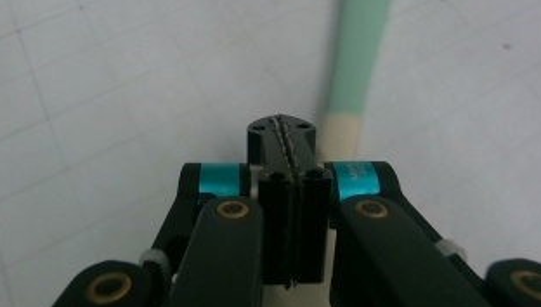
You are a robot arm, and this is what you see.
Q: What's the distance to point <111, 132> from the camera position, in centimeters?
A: 11.4
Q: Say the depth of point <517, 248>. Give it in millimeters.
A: 107
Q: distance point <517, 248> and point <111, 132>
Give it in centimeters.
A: 12.0
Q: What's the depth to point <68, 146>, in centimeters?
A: 11.2
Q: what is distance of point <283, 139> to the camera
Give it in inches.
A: 3.5
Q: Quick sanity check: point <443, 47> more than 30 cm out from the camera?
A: No
